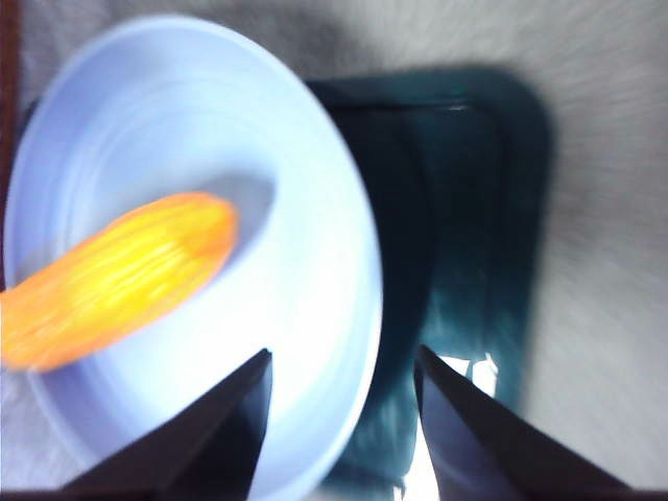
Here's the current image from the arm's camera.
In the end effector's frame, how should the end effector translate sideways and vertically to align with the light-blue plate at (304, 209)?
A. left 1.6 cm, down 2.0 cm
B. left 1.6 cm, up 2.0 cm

B. left 1.6 cm, up 2.0 cm

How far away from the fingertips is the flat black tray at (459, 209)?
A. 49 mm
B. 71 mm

B. 71 mm

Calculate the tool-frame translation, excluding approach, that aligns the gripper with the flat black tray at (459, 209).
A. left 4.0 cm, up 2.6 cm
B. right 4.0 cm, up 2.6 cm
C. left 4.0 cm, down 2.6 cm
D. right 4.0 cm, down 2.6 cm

B. right 4.0 cm, up 2.6 cm

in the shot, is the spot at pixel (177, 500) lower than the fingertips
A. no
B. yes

B. yes

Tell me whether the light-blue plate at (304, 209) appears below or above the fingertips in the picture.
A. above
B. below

A. above

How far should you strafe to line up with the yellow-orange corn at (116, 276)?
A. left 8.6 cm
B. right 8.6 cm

A. left 8.6 cm

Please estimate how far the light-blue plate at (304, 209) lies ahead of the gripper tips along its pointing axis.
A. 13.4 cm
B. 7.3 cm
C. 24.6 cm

B. 7.3 cm

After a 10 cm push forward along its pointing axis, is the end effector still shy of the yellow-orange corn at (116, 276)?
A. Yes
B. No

B. No

